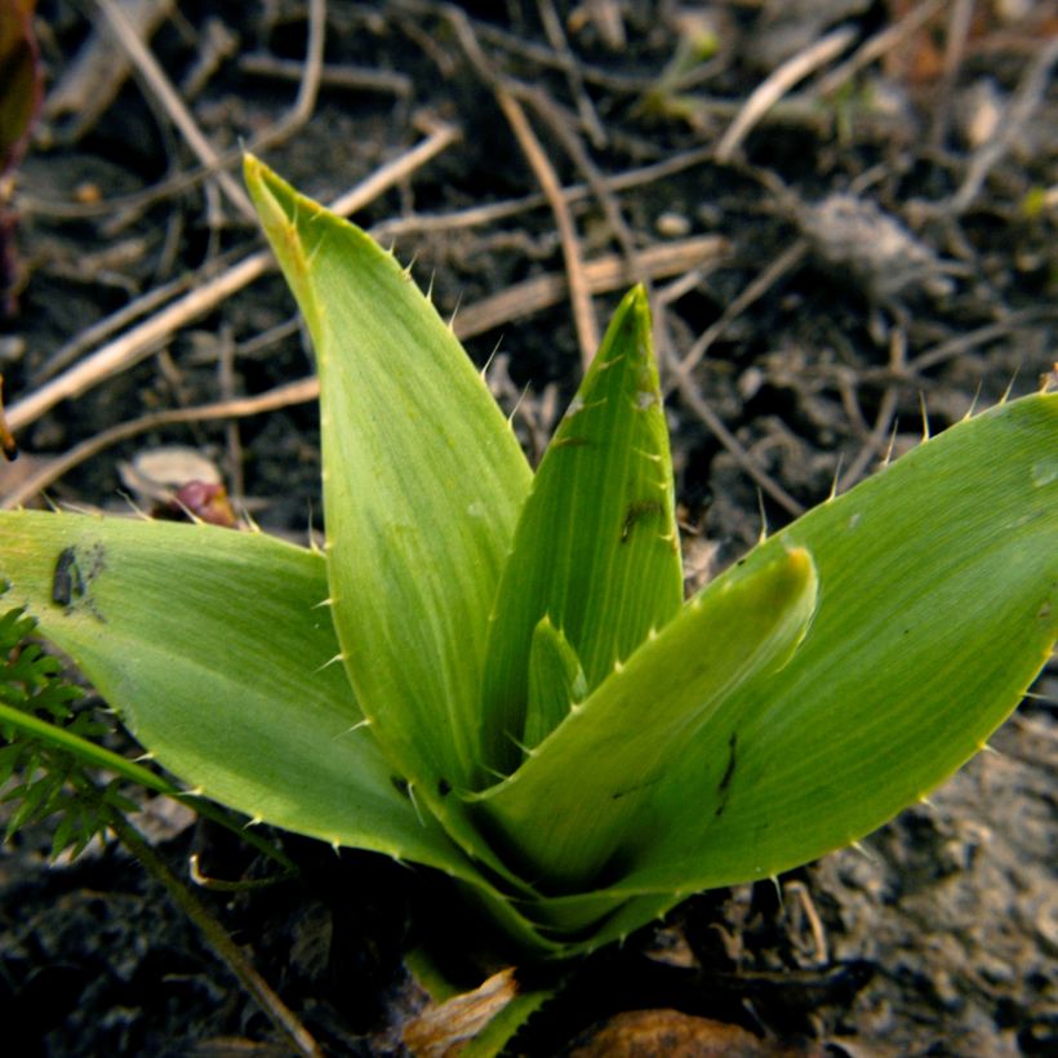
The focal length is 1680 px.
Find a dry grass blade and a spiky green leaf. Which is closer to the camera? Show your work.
Dry grass blade: at (781, 88), depth ≈ 30.8 cm
Spiky green leaf: at (400, 488), depth ≈ 18.4 cm
Compare the depths: 18.4 < 30.8
Closer to the camera: spiky green leaf
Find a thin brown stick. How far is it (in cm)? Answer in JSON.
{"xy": [543, 179], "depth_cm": 29.4}
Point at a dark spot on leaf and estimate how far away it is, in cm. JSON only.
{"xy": [728, 773], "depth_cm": 18.5}
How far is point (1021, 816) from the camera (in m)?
0.223
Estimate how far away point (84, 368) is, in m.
0.267
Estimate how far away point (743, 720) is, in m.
0.185
